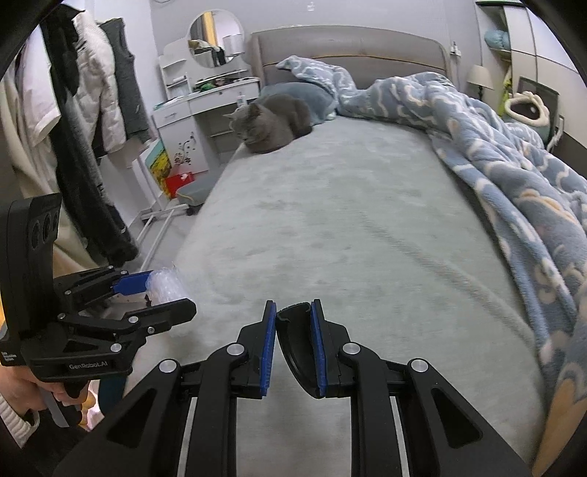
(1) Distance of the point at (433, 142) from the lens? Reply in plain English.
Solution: Approximately 497 mm.
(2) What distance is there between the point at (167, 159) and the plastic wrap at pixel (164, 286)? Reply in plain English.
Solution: It comes to 1651 mm.
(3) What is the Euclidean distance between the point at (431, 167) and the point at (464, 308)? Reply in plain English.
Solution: About 355 mm, straight-line.
